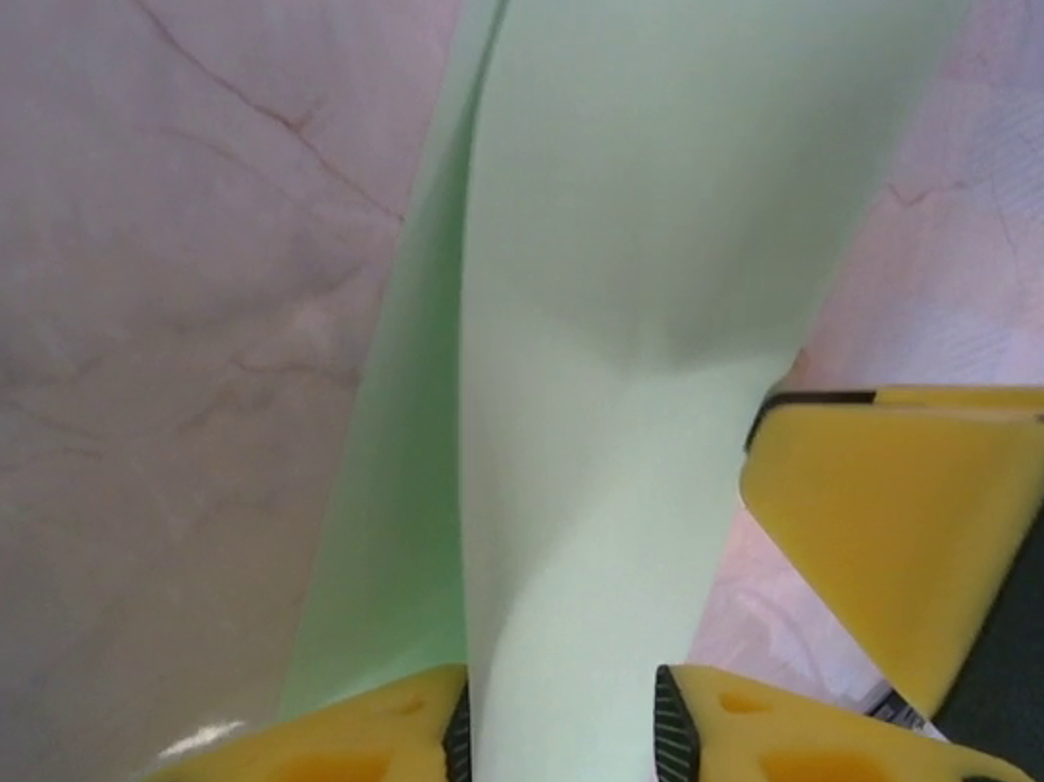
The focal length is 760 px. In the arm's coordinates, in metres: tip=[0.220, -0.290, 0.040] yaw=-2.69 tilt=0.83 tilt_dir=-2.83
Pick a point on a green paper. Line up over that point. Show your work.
Green paper: at (694, 114)
Going straight down, the gripper lands at: (449, 608)
Error right in the picture ≈ 0.048 m
Error up in the picture ≈ 0.059 m
Picture right, in the arm's axes = (cos(yaw), sin(yaw)) = (cos(-2.69), sin(-2.69)) = (-0.900, -0.436)
Picture up, in the arm's axes = (-sin(yaw), cos(yaw)) = (0.436, -0.900)
Move = error right * picture right + error up * picture up = 0.048 * (-0.900, -0.436) + 0.059 * (0.436, -0.900) = (-0.017, -0.074) m
Goal = tip + move = (0.220, -0.290) + (-0.017, -0.074) = (0.203, -0.364) m
Distance to move = sqrt((-0.017)^2 + (-0.074)^2) = 0.076 m
Lined up already (within 0.02 m)? 0.076 >= 0.02, so no
